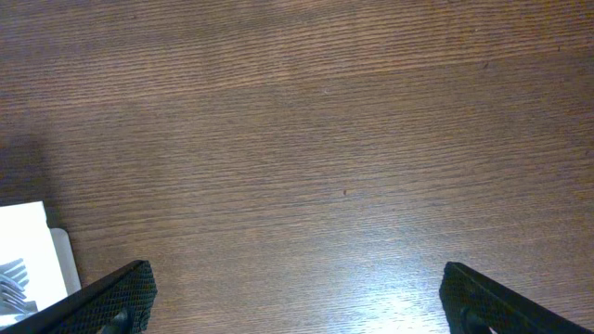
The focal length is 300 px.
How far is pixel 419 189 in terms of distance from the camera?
228mm

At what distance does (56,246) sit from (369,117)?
219mm

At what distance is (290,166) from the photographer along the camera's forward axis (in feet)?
0.73

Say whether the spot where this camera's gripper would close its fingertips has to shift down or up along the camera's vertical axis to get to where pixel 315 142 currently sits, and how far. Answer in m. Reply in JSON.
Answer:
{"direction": "up", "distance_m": 0.052}

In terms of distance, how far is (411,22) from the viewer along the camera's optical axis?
0.709ft

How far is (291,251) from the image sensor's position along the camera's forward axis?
230 mm

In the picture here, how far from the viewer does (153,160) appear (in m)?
0.22

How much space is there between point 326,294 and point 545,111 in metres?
0.22

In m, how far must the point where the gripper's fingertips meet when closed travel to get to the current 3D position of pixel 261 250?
0.14

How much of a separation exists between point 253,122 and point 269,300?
0.449 feet

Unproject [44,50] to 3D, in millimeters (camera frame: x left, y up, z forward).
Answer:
(176, 81, 210)

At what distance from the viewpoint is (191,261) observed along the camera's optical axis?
22.9 centimetres

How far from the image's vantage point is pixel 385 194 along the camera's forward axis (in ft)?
0.75

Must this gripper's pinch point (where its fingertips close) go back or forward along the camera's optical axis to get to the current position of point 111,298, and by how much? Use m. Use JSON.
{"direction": "back", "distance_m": 0.021}

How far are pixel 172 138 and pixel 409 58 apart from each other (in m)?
0.18

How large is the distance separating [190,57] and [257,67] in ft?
0.16

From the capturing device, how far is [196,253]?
0.23 metres

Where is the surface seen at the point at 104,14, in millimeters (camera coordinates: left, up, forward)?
(133, 106, 209)

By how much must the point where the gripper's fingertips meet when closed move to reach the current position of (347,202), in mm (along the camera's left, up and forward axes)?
(-40, 7, 133)

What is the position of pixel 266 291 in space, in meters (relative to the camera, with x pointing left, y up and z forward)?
(0.021, -0.098, 0.233)

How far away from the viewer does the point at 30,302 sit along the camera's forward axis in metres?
0.17

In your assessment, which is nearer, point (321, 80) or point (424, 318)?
point (321, 80)

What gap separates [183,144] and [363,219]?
14.5 cm

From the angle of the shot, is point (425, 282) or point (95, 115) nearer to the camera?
point (95, 115)
